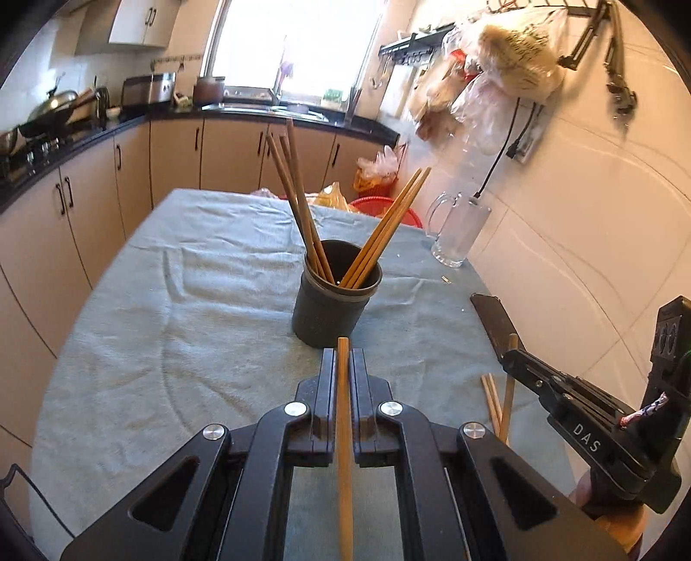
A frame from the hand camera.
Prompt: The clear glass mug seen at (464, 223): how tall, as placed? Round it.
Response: I'd say 14 centimetres.

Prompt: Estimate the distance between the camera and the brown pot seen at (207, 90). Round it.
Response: Roughly 117 centimetres.

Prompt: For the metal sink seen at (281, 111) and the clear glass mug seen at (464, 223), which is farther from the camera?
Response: The metal sink, I'd say.

